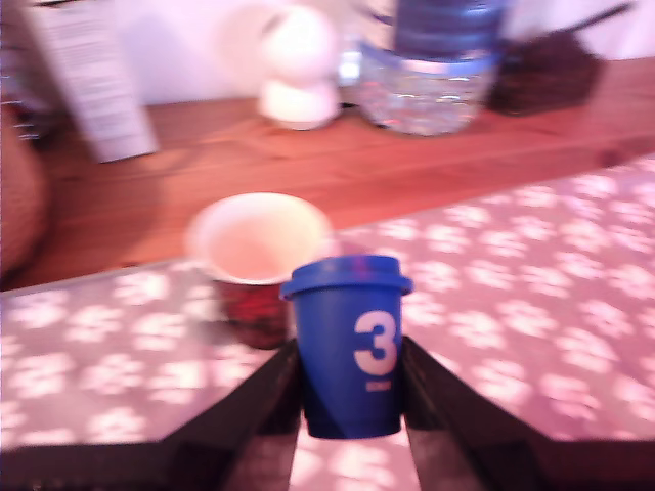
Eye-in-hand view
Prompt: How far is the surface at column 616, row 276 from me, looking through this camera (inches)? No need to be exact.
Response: 14 inches.

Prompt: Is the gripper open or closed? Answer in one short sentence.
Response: The gripper is partly closed, with its fingers gripping an object.

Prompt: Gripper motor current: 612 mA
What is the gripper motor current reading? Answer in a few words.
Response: 612 mA

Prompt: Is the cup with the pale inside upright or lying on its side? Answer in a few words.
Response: It is upright.

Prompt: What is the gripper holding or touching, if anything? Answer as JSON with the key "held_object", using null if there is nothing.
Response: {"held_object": "small blue cup-shaped item"}

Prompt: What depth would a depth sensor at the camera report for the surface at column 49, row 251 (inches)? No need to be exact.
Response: 15 inches.

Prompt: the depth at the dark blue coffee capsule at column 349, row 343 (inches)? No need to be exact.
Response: 4 inches.

